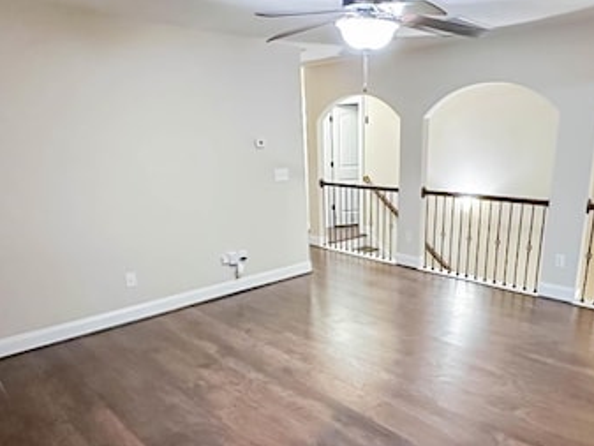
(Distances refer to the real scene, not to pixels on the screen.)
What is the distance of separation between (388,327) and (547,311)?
1524mm

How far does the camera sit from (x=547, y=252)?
174 inches

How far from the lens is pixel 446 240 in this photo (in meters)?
7.64

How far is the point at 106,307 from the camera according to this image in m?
4.23

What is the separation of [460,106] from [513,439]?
19.6 feet

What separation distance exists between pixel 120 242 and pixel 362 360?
225 centimetres

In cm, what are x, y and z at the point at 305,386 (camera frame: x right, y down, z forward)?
(7, 108, 304)

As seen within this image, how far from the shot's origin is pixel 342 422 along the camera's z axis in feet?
8.59

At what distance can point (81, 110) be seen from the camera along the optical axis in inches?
155

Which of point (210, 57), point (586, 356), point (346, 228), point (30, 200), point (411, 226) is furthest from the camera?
point (346, 228)

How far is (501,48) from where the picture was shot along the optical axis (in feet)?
14.9

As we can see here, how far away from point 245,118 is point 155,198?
118 centimetres

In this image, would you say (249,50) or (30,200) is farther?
(249,50)

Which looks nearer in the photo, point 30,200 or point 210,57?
point 30,200

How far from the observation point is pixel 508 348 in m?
3.38

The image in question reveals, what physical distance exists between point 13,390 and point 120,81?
235 centimetres

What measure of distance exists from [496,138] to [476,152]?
390 mm

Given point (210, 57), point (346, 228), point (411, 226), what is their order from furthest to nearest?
point (346, 228) → point (411, 226) → point (210, 57)

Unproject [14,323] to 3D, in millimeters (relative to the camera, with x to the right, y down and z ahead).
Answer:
(-2037, 774, 3810)

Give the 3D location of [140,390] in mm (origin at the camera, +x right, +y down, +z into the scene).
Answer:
(-984, 1094, 3152)

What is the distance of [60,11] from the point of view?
12.4 feet

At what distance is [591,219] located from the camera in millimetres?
4143
